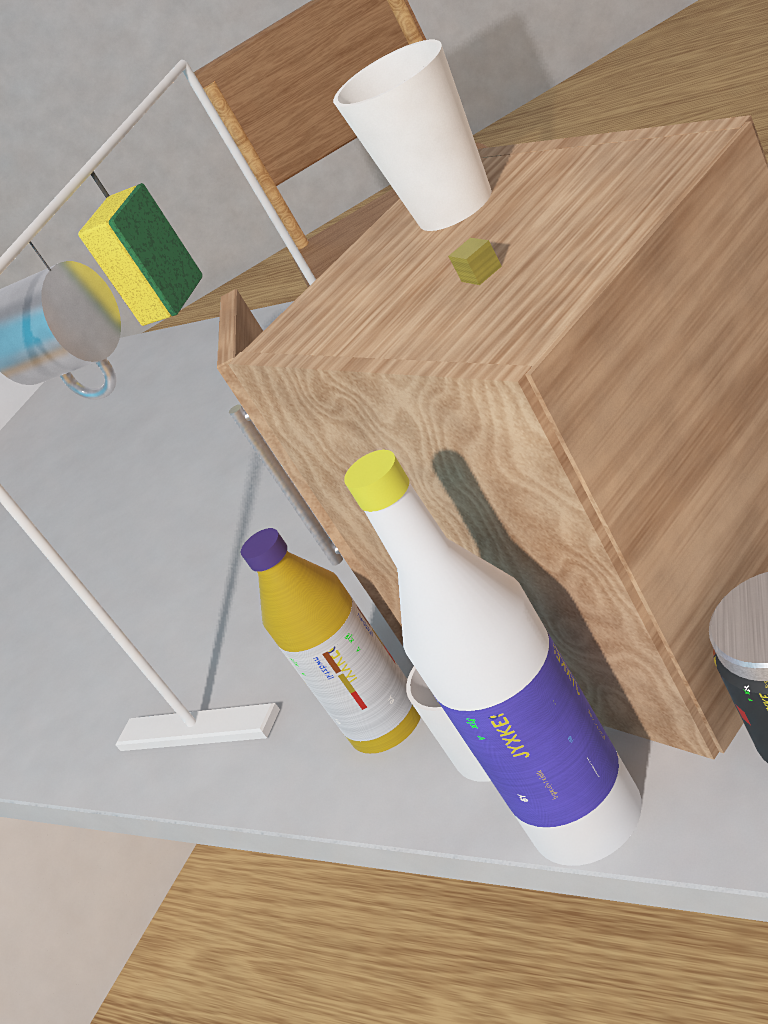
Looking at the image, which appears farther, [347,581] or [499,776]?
[347,581]

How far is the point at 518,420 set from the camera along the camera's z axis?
0.691 m

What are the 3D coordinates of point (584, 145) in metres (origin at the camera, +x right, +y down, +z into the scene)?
(0.131, -0.239, 0.852)

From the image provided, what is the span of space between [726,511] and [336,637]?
0.286 meters

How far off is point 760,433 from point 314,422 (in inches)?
11.02

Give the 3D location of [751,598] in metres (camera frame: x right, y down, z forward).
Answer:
(0.216, 0.051, 0.769)

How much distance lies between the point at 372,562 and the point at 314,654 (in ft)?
0.257

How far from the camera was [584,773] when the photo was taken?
0.775 metres

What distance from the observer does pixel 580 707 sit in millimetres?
770

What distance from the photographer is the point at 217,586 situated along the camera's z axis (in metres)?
1.269

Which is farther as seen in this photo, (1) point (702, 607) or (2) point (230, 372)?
(2) point (230, 372)

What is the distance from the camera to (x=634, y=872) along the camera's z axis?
2.592ft

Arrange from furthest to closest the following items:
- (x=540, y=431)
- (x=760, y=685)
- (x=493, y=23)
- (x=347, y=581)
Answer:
(x=493, y=23), (x=347, y=581), (x=760, y=685), (x=540, y=431)

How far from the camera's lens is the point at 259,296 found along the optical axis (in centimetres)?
381.6

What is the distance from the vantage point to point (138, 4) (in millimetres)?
3603

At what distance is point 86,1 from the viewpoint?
3.571m

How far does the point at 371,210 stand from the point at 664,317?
1922 millimetres
